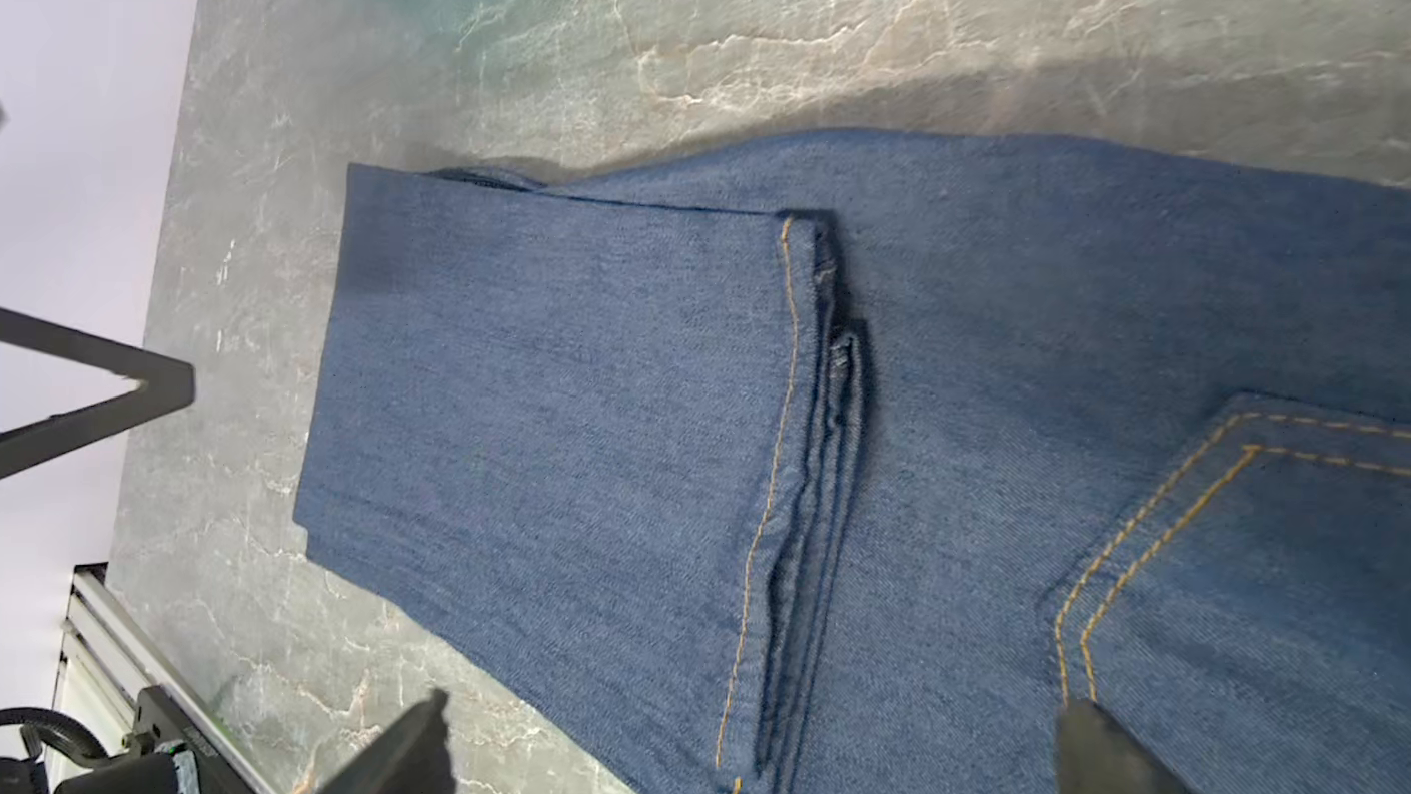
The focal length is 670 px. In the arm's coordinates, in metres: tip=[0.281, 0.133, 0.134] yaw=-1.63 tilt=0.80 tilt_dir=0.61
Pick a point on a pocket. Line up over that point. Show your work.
Pocket: at (1384, 618)
Spot straight below the gripper: (958, 598)
Offset right in the picture ≈ 0.090 m
Offset up in the picture ≈ 0.005 m, after correcting for the viewing angle (in raw pixels, the point is below the landing spot)
Picture right, in the arm's axes = (cos(yaw), sin(yaw)) = (cos(-1.63), sin(-1.63)) = (-0.059, -0.998)
Picture up, in the arm's axes = (-sin(yaw), cos(yaw)) = (0.998, -0.059)
Move = offset right × picture right + offset up × picture up = 0.090 × (-0.059, -0.998) + 0.005 × (0.998, -0.059) = (0.000, -0.090) m
Goal = tip + move = (0.281, 0.133) + (0.000, -0.090) = (0.281, 0.043) m
Distance to move = √(0.000² + (-0.090)²) = 0.090 m
Already lined up (within 0.02 m)? 0.090 ≥ 0.02, so no
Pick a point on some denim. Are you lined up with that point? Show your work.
Denim: at (837, 447)
Spot straight below the gripper: (958, 598)
Offset right in the picture ≈ -0.036 m
Offset up in the picture ≈ 0.041 m
Picture right, in the arm's axes = (cos(yaw), sin(yaw)) = (cos(-1.63), sin(-1.63)) = (-0.059, -0.998)
Picture up, in the arm's axes = (-sin(yaw), cos(yaw)) = (0.998, -0.059)
Move = offset right × picture right + offset up × picture up = -0.036 × (-0.059, -0.998) + 0.041 × (0.998, -0.059) = (0.043, 0.034) m
Goal = tip + move = (0.281, 0.133) + (0.043, 0.034) = (0.324, 0.167) m
Distance to move = √(0.043² + 0.034²) = 0.055 m
Lined up (within 0.02 m)? 0.055 ≥ 0.02, so no
